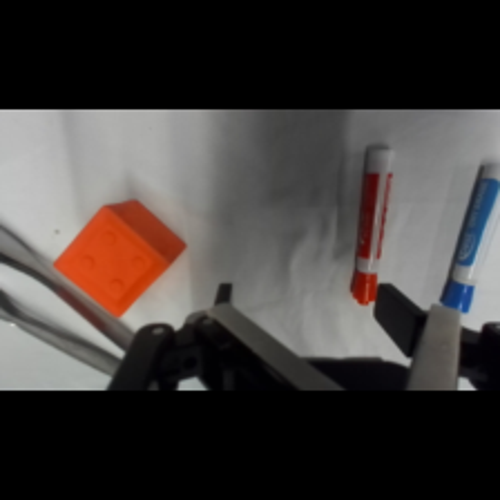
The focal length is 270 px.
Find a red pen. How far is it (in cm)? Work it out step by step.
Position in the image: (378, 179)
Edges: (363, 304), (380, 147)
Span in the image = √((380 - 363)² + (304 - 147)²) = 158 px
True span ≈ 13.0 cm
Distance from the camera = focal length · true span / span in the image = 270 · 13.0 / 158 = 22.2 cm
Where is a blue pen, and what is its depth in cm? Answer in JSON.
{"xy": [481, 217], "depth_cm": 22.1}
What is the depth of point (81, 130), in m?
0.208
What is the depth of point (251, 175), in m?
0.218
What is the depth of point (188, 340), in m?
0.103
